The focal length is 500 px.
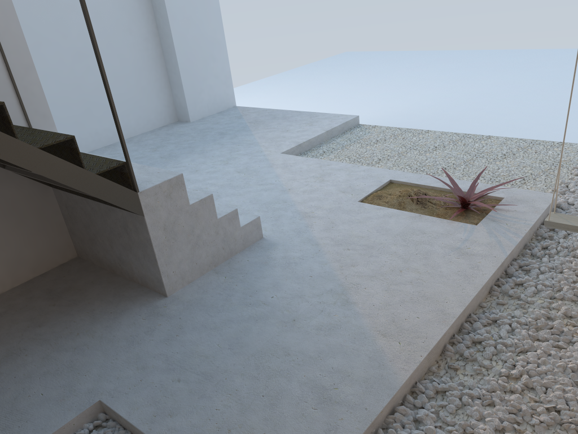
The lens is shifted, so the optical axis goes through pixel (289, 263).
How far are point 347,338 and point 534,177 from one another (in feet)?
9.49

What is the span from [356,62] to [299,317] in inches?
538

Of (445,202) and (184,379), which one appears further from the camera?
(445,202)

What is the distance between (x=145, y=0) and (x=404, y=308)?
19.7 feet

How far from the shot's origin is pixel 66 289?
3.50m

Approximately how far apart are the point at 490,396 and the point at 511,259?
126 cm

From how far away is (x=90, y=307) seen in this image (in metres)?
3.25

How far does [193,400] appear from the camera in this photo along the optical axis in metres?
2.41

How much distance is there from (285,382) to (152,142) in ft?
16.7

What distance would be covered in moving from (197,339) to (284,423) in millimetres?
826

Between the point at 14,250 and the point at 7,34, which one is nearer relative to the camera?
the point at 7,34

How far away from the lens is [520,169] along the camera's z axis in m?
4.70

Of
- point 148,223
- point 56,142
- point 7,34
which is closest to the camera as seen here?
point 56,142

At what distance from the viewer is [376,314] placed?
9.28 ft

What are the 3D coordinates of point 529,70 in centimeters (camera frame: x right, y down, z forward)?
(538, -433, 1117)

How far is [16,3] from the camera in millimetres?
5557

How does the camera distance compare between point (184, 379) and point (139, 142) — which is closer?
point (184, 379)

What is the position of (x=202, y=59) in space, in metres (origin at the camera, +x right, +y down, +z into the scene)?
(-1.26, -3.00, 7.30)

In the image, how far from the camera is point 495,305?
2.96m

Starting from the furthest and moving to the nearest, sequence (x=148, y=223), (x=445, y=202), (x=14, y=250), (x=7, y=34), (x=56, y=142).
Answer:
(x=445, y=202), (x=14, y=250), (x=7, y=34), (x=148, y=223), (x=56, y=142)

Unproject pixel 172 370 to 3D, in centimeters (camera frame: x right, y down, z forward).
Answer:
(-61, 56, 262)

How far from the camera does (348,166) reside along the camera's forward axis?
4.98 meters

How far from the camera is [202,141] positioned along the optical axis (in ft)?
21.0
